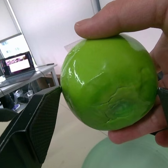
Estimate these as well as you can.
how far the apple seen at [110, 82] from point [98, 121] roughly 33 millimetres
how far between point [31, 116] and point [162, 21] roughly 91 millimetres
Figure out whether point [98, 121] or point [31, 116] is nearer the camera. point [31, 116]
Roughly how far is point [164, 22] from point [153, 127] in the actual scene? roughly 78 millimetres
